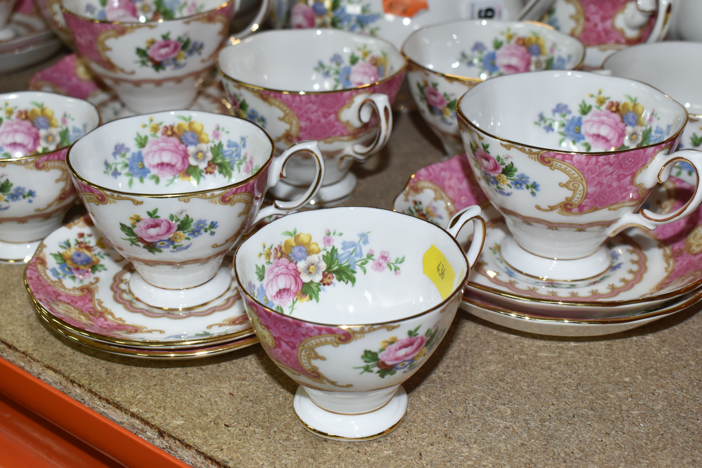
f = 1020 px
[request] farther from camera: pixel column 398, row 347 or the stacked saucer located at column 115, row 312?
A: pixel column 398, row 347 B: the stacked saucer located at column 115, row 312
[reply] B: the stacked saucer located at column 115, row 312
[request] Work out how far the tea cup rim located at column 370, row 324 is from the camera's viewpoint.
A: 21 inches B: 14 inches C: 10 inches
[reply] B: 14 inches
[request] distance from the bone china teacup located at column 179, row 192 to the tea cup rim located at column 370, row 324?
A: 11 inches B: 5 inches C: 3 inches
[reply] B: 5 inches
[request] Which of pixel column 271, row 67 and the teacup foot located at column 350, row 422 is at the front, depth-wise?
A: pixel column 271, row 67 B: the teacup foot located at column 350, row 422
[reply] B: the teacup foot located at column 350, row 422
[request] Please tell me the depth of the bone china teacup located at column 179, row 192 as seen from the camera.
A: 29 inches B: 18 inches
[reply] B: 18 inches
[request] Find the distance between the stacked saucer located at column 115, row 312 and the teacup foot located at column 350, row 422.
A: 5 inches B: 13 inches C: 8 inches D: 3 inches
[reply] A: 5 inches
